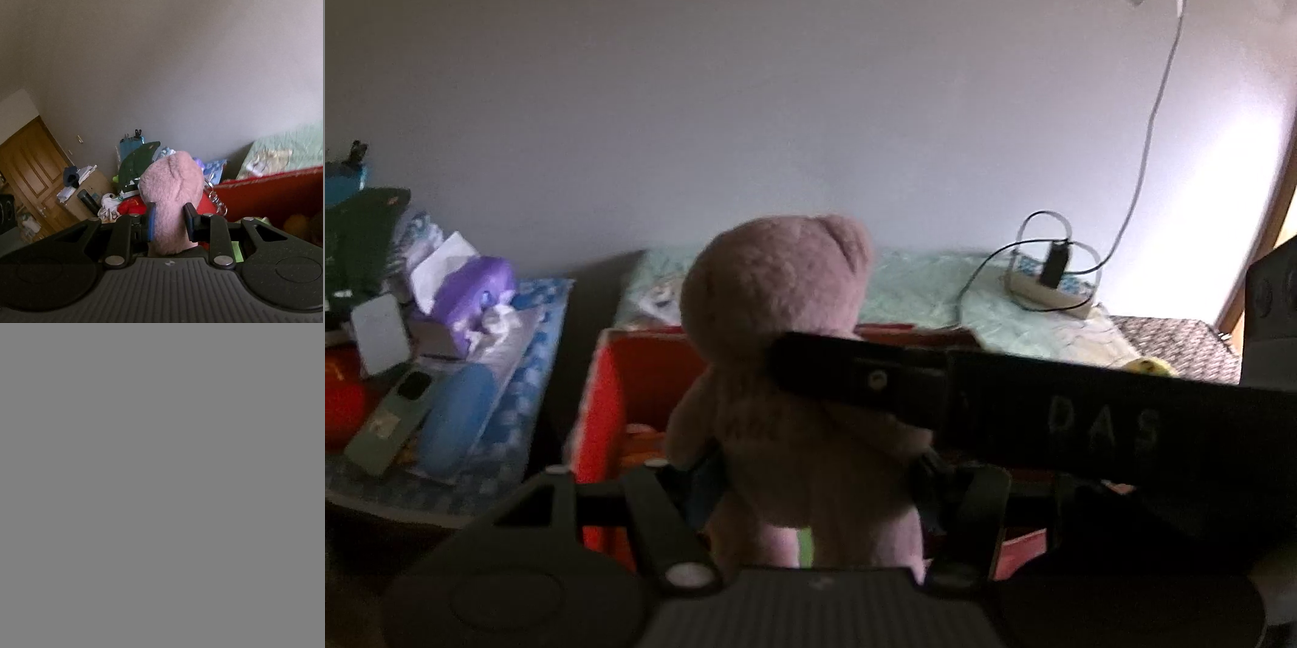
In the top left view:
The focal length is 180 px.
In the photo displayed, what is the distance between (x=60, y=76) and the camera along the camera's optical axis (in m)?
1.205

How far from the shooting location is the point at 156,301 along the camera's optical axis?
0.128ft

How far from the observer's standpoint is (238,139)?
67.9 centimetres

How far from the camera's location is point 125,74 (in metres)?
0.819

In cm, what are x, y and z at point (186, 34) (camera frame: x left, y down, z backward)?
(-7.9, -44.3, -53.2)

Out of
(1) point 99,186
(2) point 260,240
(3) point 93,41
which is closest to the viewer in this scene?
(2) point 260,240

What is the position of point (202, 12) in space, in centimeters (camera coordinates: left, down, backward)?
(-12.4, -48.2, -44.4)

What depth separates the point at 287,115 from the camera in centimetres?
49.6

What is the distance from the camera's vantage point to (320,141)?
14.49 inches

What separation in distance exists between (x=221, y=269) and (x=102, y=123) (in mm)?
1273

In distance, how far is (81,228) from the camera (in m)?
0.079

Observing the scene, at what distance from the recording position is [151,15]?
0.545 metres

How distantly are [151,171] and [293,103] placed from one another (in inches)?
22.01

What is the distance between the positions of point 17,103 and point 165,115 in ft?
7.903

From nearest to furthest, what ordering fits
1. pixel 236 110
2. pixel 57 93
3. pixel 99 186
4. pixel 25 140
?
pixel 236 110, pixel 99 186, pixel 57 93, pixel 25 140

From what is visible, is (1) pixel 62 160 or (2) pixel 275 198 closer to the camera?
(2) pixel 275 198

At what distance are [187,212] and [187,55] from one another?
2.068 ft

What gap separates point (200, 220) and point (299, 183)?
0.202 m

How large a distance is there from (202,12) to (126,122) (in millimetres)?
730

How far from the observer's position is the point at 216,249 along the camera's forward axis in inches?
2.43

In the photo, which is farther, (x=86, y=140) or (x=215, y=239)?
(x=86, y=140)

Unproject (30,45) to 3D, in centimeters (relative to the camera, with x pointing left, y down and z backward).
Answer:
(129.4, -112.5, -120.6)
